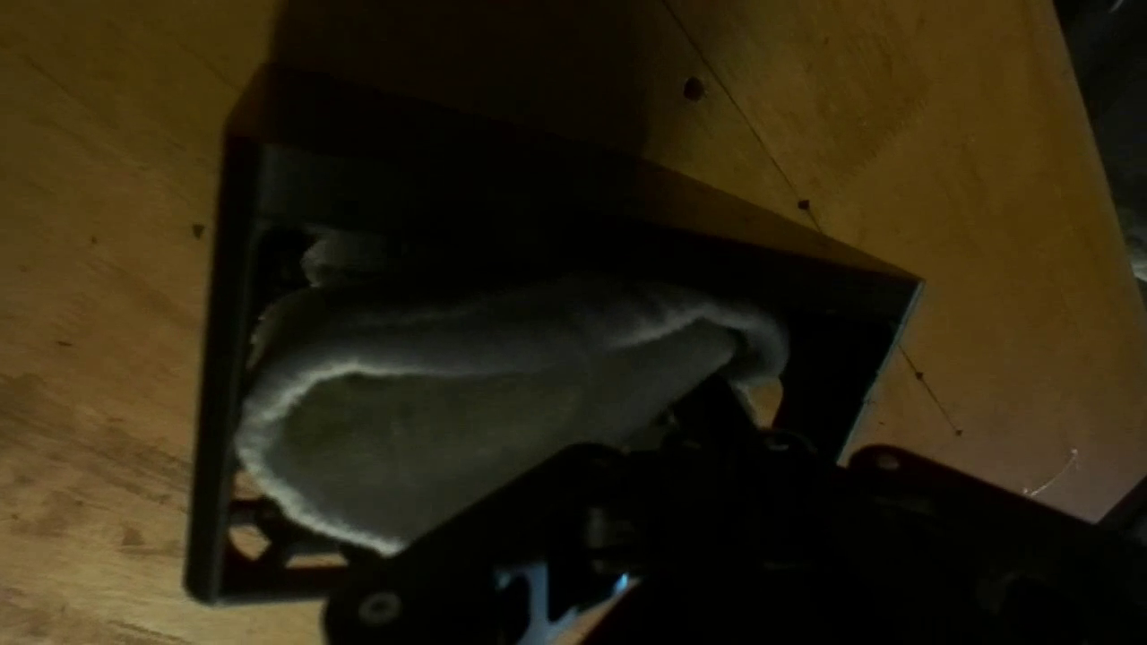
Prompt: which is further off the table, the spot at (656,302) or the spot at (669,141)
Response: spot at (656,302)

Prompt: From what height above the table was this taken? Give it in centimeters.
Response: 22.5

